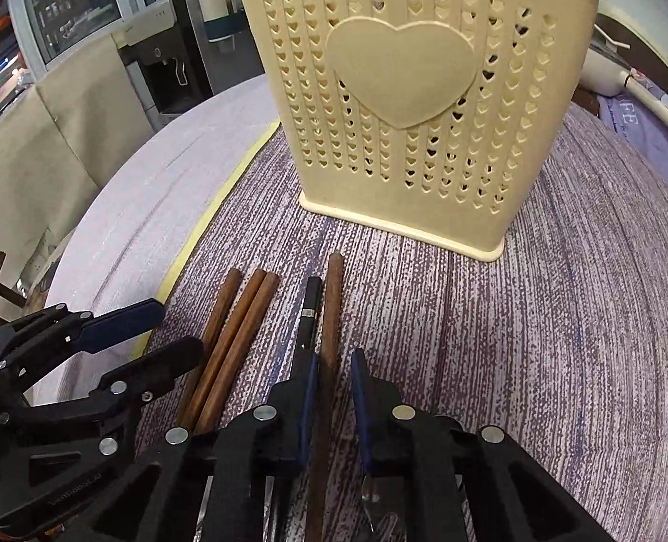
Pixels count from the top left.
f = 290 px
| pixel 572,332 range from camera | 120 mm |
| front-most of pixel 233,276, pixel 416,428 | pixel 416,428 |
| pixel 192,332 camera range | 148 mm |
| pixel 333,352 depth | 132 mm |
